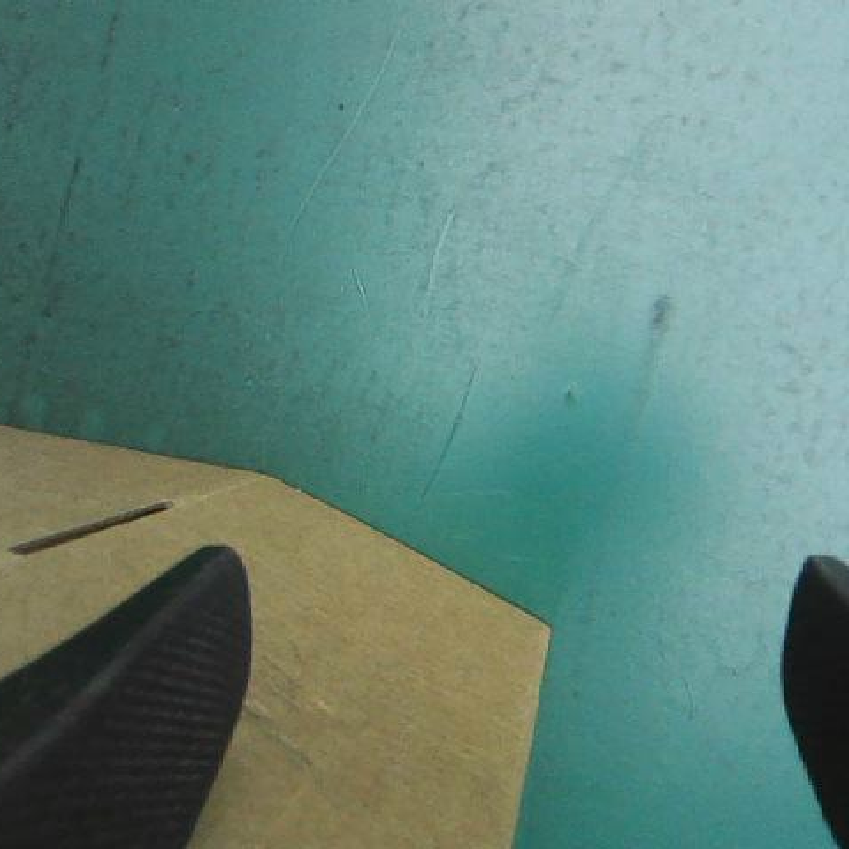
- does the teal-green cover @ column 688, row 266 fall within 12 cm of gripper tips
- no
